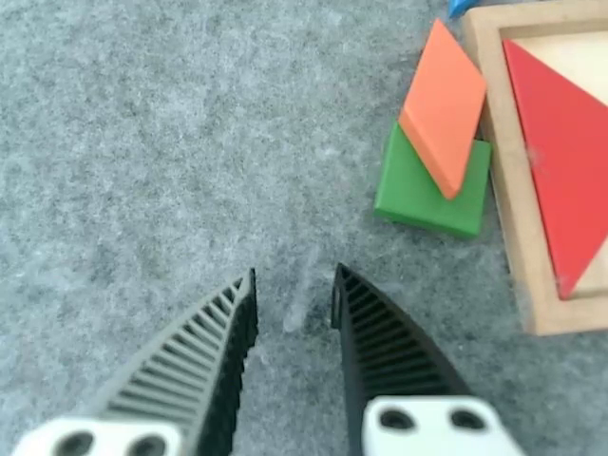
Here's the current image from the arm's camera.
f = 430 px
A string stretched from the point at (164, 323) to the point at (27, 313) would measure 5 centimetres.
The vector from the point at (122, 57) to the point at (553, 295) has a length of 18 centimetres.
Going straight from the point at (253, 358) to the point at (164, 82) covers 11 centimetres.
The nearer to the camera, of the point at (164, 82) and the point at (553, 295), is the point at (553, 295).
Relative to the camera, the point at (27, 313) sits at a depth of 15 centimetres.
